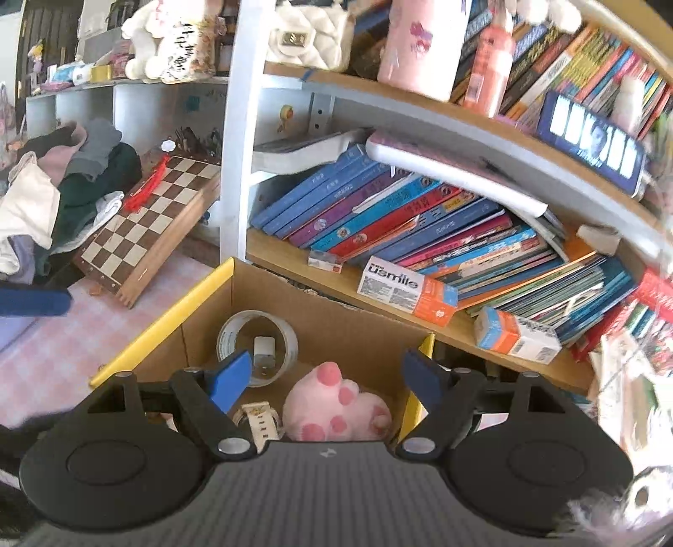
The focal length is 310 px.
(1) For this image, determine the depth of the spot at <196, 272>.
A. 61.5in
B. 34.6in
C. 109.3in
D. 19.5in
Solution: D
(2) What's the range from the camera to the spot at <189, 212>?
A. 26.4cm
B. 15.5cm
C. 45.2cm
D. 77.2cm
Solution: C
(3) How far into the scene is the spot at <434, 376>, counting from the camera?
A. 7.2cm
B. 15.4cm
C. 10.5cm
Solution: C
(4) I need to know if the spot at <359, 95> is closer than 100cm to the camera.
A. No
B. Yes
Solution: B
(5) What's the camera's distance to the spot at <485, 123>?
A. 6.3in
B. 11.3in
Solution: B
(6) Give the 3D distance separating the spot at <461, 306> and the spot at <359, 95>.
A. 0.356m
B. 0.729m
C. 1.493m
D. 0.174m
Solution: A
